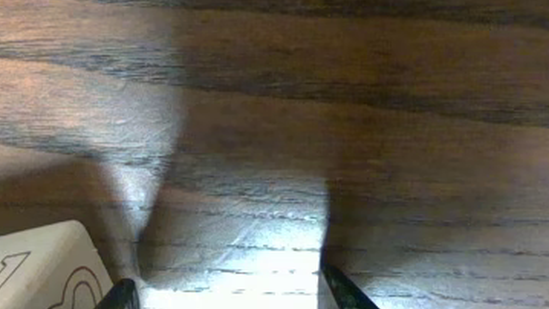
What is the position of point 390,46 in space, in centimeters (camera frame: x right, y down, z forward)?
(1.8, -1.7, 7.9)

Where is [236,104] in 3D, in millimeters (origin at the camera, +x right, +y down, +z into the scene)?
(-7, -9, 85)

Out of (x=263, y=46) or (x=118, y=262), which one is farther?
(x=118, y=262)

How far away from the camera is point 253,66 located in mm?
82

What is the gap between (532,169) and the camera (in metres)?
0.09

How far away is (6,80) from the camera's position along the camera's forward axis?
0.09 m

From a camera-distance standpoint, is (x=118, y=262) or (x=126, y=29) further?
(x=118, y=262)

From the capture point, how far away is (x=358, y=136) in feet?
0.28

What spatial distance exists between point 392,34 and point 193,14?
3.1 centimetres

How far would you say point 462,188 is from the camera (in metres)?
0.09

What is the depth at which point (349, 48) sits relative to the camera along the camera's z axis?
0.08 m

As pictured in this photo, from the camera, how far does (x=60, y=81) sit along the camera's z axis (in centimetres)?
8.5

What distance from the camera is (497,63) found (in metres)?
0.08

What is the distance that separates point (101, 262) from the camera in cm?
10.0

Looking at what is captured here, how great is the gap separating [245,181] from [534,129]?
47 millimetres

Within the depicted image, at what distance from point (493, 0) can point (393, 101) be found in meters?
0.02

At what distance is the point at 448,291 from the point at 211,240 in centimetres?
4.5

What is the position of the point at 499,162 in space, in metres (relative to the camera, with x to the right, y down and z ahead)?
(0.036, 0.001, 0.085)

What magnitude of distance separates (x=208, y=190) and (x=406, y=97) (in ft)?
0.12

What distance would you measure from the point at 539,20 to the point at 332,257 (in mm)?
51
